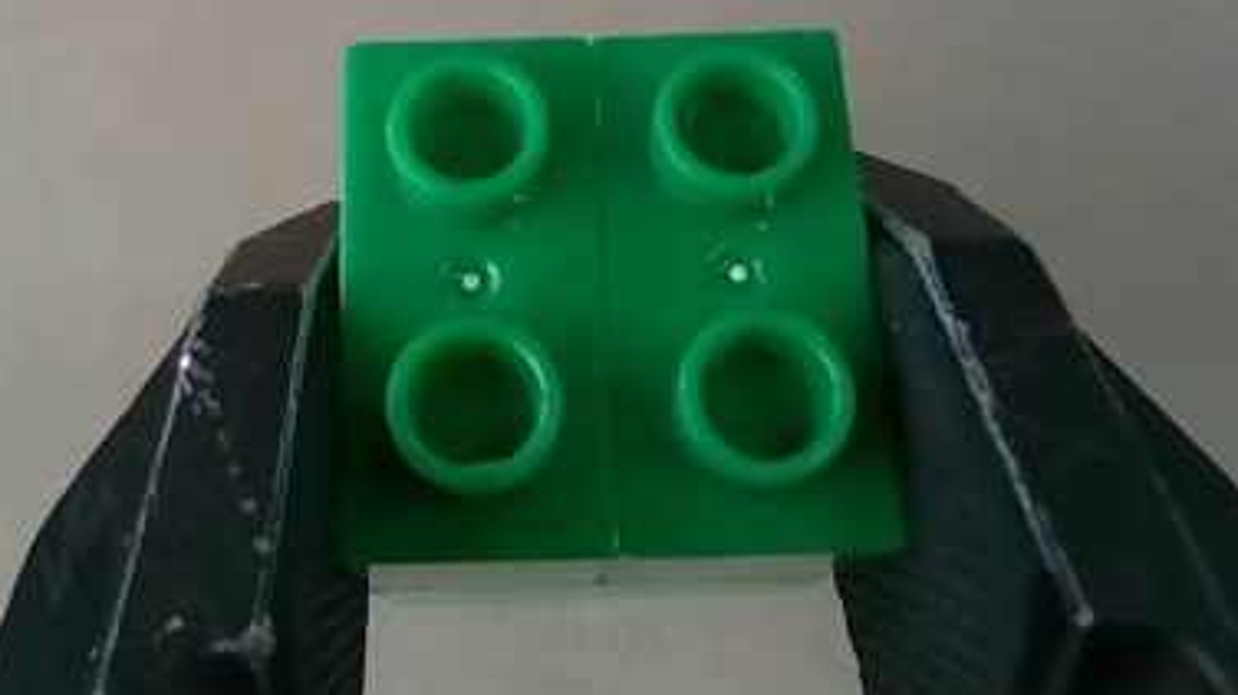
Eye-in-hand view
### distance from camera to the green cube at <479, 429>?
About 8 centimeters

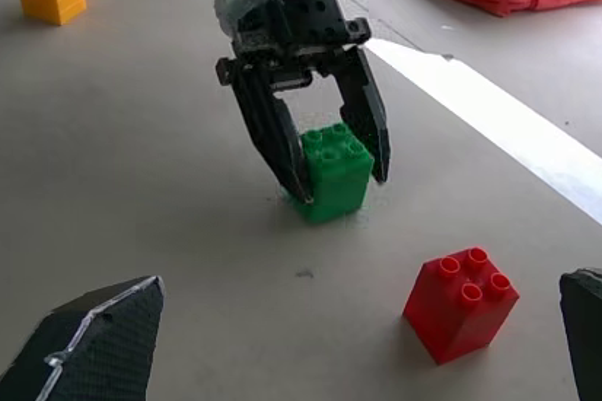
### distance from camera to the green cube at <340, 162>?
About 28 centimeters

